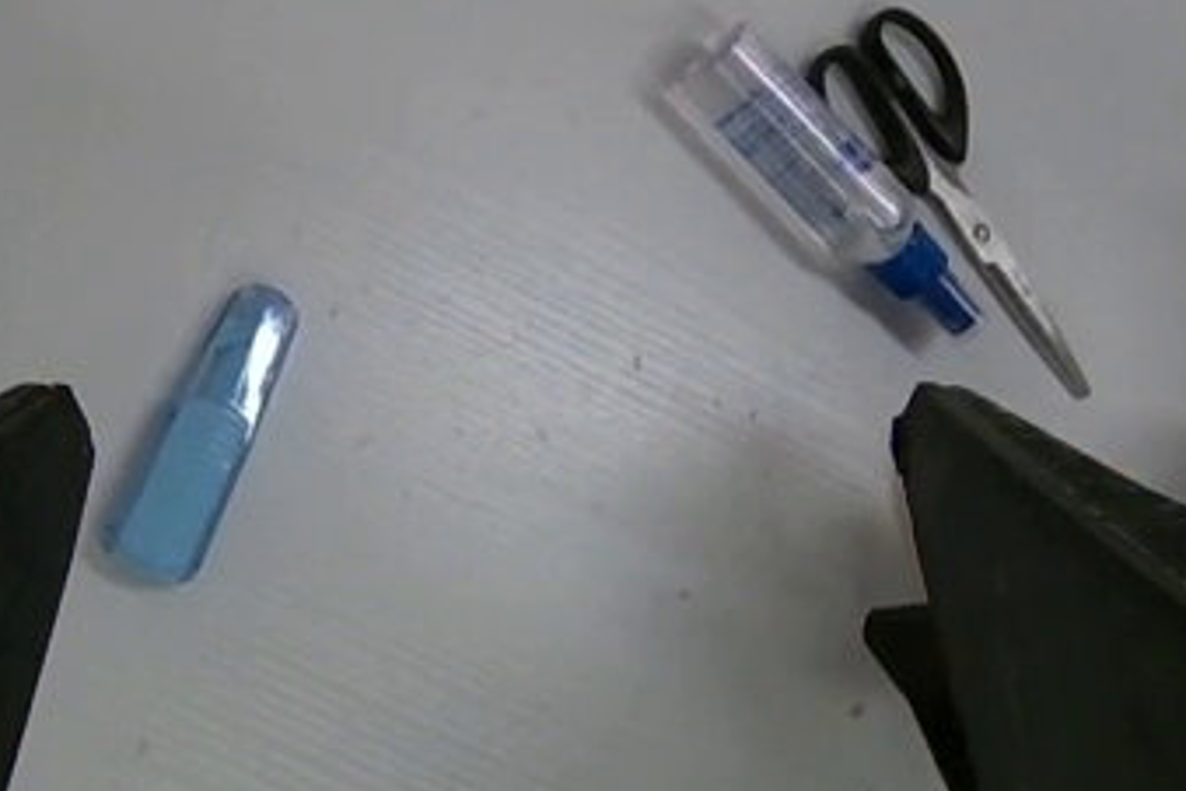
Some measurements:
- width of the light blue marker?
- 0.023 m
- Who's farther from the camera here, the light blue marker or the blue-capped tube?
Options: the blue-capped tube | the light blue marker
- the blue-capped tube
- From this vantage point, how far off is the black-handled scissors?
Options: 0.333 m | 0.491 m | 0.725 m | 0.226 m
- 0.491 m
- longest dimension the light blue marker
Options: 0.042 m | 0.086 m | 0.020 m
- 0.086 m
